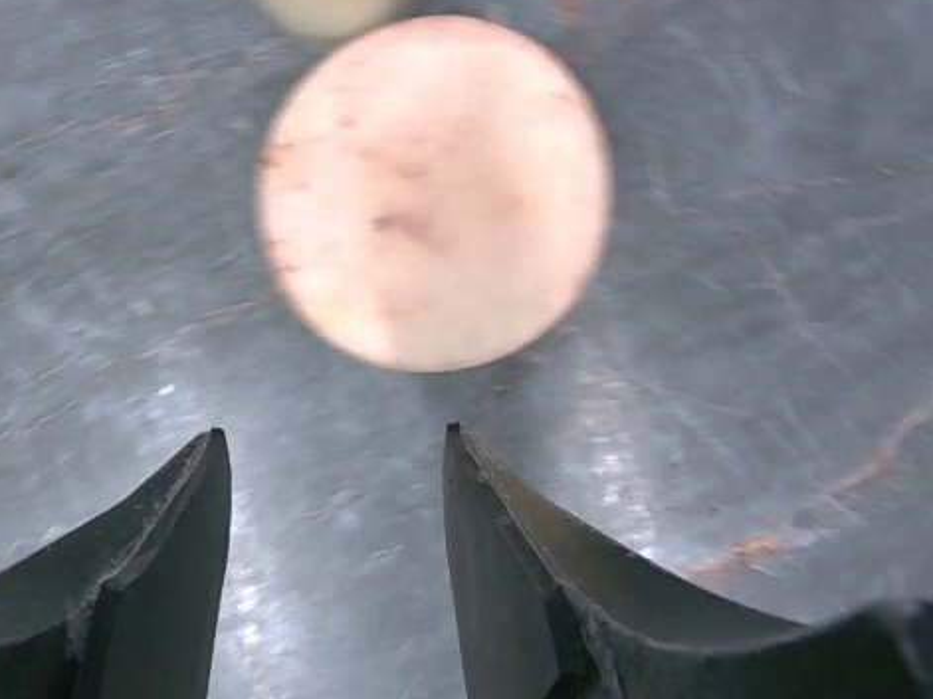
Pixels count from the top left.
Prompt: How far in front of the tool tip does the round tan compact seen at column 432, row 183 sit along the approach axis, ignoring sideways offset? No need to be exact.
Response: Still 9 cm.

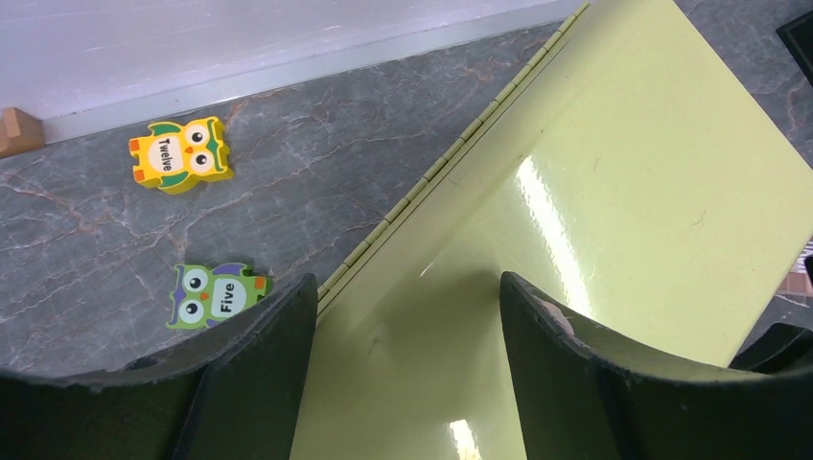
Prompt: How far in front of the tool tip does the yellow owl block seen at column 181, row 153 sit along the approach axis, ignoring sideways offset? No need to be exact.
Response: Still 17 cm.

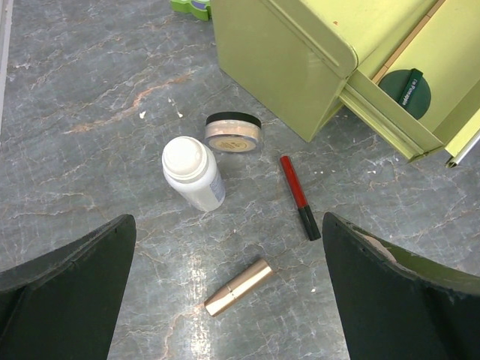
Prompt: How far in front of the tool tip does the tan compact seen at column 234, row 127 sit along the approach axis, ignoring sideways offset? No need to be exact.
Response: Still 17 cm.

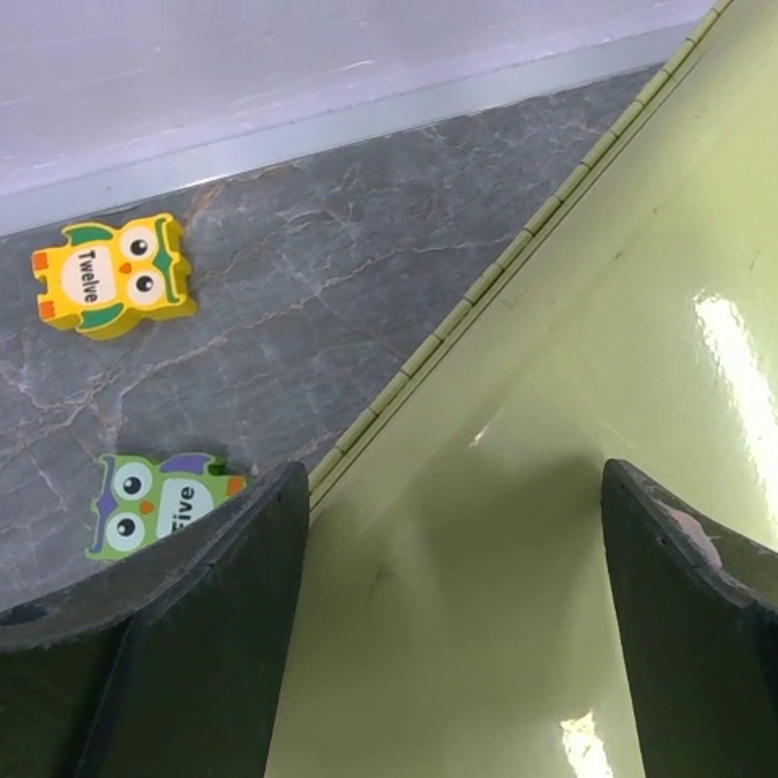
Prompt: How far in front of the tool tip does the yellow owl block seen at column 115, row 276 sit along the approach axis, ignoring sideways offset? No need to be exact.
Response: Still 18 cm.

